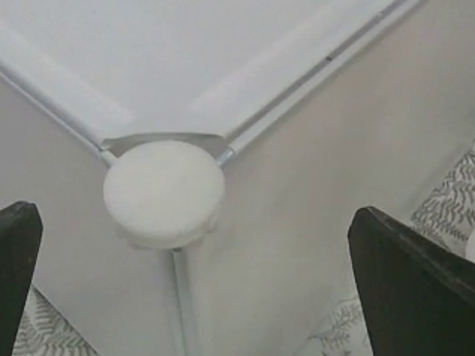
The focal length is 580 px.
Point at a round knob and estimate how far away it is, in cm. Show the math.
Location: (164, 190)
Edge pixels: (104, 195), (224, 195)
Size in pixels = 224 - 104 = 120 px
Real size ~ 3.4 cm
Distance from the camera = focal length * real size / size in pixels = 580 * 3.4 / 120 = 16.4 cm
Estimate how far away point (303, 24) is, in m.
0.224
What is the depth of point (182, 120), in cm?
19.1
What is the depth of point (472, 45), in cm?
36.0
